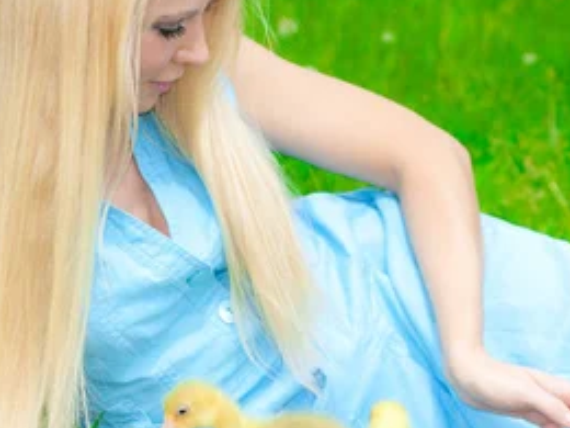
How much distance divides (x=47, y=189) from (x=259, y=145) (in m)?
0.51

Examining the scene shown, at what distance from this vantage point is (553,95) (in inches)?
220

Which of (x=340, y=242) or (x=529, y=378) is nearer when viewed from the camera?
(x=529, y=378)

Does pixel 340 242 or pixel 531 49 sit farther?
pixel 531 49

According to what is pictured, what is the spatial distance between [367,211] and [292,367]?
473mm

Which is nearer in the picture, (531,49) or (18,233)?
(18,233)

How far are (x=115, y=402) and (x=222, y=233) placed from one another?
42cm

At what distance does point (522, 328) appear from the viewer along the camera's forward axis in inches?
131

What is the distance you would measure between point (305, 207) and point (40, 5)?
3.06ft

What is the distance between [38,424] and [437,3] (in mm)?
3495

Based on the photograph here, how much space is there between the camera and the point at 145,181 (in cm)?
325

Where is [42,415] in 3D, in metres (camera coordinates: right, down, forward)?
(-0.48, 0.40, 3.21)

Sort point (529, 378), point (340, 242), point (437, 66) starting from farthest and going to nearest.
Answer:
point (437, 66) → point (340, 242) → point (529, 378)

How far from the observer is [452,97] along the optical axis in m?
5.53

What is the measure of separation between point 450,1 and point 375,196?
9.18 ft

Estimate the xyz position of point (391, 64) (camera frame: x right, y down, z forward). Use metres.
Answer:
(0.36, -0.51, 5.64)

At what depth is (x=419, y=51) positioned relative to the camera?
5.82 metres

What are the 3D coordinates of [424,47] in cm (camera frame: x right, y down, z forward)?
(49, -59, 585)

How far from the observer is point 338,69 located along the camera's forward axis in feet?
18.5

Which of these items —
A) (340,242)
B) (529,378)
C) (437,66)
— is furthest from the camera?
(437,66)

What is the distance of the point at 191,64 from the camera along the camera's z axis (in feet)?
10.1

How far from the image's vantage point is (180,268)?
3.16 m

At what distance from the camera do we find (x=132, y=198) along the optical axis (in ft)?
10.6
